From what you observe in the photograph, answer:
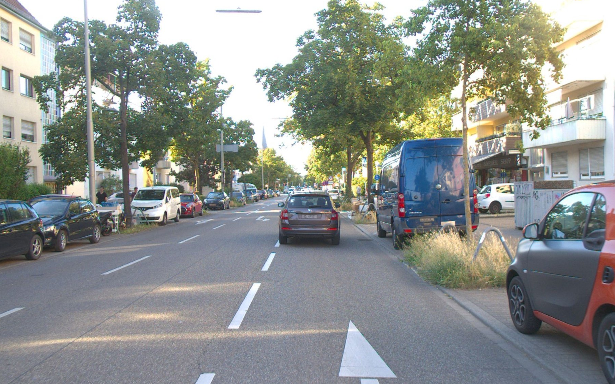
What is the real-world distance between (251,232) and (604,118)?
18270mm

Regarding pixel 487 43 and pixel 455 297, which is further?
pixel 487 43

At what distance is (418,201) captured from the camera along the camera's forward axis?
13.1m

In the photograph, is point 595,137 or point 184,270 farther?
point 595,137

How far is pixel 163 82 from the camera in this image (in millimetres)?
23054

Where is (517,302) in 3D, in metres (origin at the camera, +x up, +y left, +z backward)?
(-1.19, -2.35, -6.15)

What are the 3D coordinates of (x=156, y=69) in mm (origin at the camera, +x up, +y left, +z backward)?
(4603, 5938, -21595)

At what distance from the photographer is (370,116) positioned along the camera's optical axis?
80.4ft

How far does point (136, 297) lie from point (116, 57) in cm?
1453

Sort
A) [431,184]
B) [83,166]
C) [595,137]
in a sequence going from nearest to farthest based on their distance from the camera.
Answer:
[431,184], [83,166], [595,137]

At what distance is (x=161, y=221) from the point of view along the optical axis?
2634 cm

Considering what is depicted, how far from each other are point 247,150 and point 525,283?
50.0m

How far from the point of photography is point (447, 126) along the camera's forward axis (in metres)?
50.5

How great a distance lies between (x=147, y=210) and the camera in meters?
26.1

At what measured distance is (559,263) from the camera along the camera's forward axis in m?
4.94

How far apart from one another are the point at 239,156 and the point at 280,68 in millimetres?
28502

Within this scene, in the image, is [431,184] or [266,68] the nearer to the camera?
[431,184]

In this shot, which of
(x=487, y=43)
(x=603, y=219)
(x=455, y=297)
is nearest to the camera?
(x=603, y=219)

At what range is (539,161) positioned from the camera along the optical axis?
34116mm

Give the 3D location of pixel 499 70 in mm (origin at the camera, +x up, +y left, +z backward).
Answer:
(1991, -3301, -9399)

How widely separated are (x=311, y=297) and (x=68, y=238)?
1082cm

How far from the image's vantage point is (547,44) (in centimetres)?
909

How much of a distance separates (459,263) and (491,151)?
104 ft
